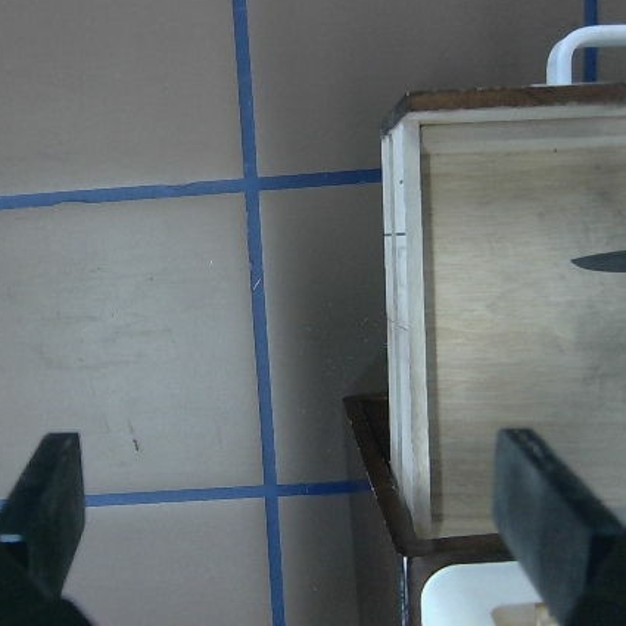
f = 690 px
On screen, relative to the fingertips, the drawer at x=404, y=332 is higher.
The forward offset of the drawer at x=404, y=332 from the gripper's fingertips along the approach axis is 0.197 m.
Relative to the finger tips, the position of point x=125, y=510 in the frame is lower.
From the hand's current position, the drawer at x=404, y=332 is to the right.
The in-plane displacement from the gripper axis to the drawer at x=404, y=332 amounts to 0.070 m to the right and 0.034 m down.
